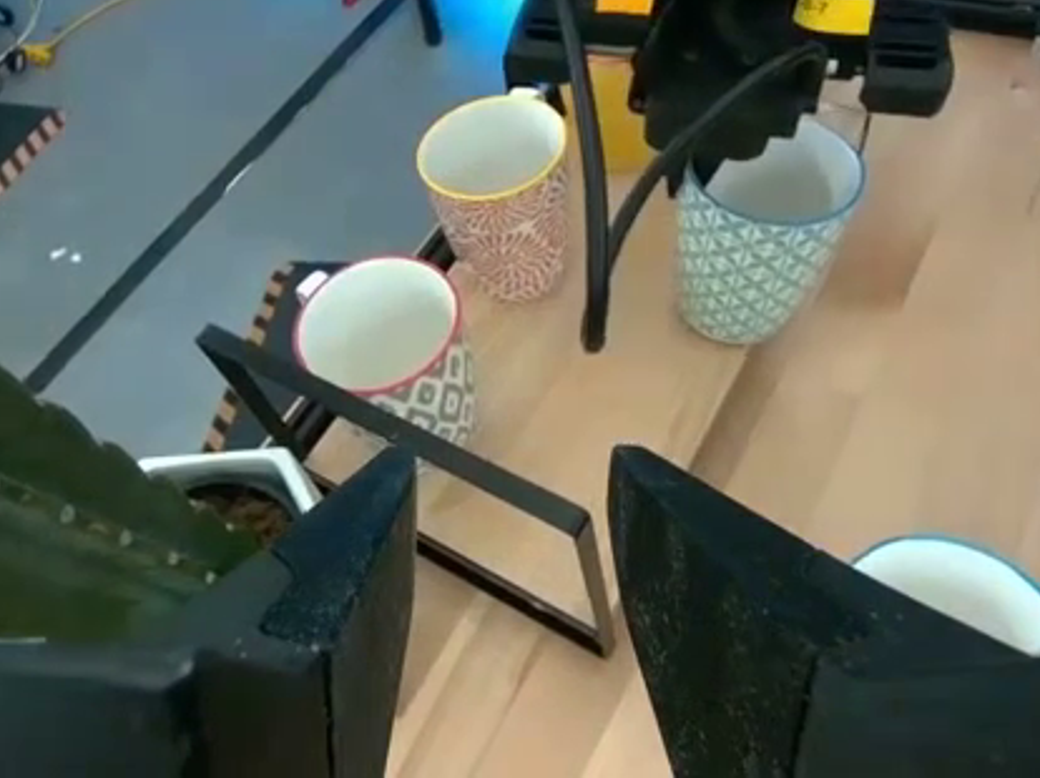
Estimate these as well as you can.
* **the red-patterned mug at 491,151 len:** 5 inches
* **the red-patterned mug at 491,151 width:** 3 inches
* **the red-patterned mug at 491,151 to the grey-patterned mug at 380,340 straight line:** 6 inches
